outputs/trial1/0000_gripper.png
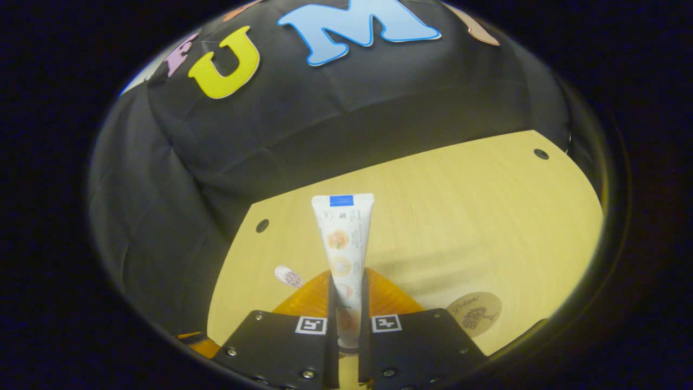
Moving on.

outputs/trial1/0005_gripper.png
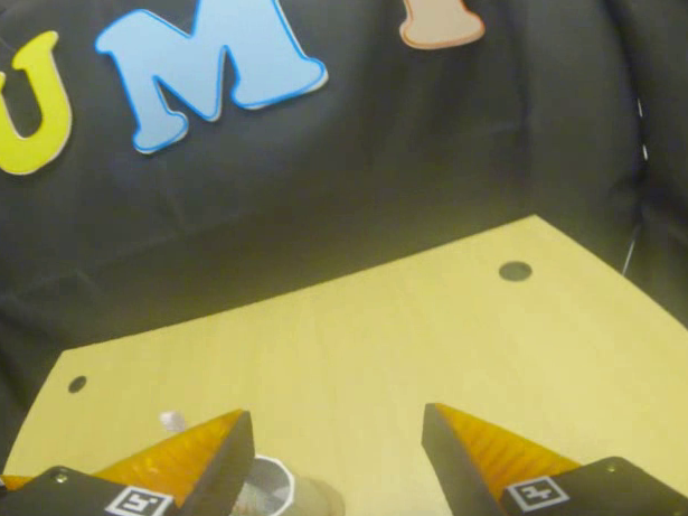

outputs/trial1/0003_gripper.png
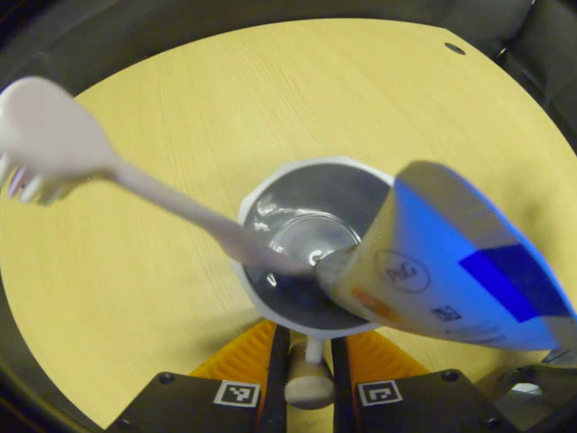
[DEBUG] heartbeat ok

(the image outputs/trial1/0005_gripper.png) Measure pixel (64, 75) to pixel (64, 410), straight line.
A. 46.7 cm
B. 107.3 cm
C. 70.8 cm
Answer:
C
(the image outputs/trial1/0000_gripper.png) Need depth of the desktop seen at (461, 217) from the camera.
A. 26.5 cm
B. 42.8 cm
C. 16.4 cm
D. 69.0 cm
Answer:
A
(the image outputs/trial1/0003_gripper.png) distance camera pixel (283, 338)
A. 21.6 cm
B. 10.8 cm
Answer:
B
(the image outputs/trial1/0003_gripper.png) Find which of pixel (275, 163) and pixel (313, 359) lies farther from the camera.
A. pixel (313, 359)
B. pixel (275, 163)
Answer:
B
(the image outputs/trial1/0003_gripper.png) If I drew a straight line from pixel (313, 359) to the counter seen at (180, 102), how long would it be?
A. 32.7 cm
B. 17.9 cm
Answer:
A
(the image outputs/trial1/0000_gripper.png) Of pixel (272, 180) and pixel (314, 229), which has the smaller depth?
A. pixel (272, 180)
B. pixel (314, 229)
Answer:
B
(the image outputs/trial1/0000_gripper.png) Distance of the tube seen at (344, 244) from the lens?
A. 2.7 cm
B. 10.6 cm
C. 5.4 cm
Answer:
B
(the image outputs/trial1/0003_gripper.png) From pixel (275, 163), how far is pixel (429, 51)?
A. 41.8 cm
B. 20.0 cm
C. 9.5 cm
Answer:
A
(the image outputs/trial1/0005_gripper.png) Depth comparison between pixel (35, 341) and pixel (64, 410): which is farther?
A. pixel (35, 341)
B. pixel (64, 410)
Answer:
A
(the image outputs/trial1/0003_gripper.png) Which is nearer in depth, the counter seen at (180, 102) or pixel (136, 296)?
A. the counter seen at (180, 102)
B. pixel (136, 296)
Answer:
B
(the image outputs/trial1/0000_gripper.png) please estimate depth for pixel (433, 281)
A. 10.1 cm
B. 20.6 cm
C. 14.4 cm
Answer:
B
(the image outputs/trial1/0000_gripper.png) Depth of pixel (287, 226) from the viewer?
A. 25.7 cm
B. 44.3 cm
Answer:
B
